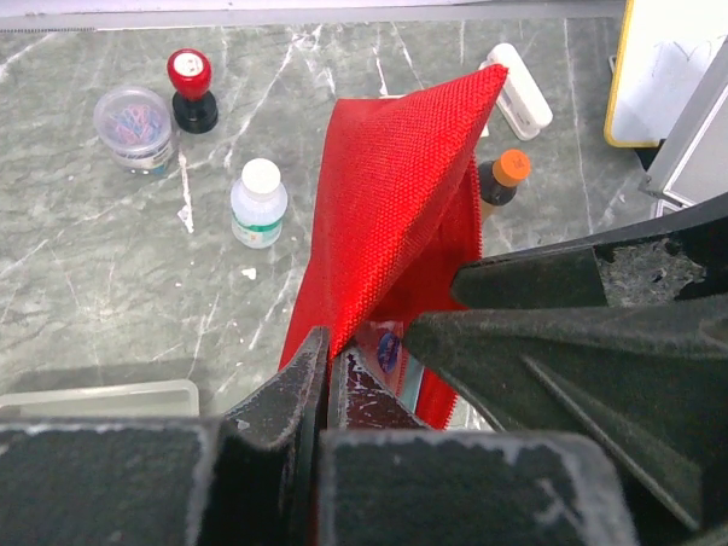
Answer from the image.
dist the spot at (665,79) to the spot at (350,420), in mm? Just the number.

623

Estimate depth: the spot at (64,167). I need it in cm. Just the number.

41.8

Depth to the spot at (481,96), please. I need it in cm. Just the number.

11.8

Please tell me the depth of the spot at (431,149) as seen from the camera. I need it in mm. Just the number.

118

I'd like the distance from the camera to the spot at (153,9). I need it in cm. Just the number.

48.5

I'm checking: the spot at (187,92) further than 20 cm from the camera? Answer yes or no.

yes

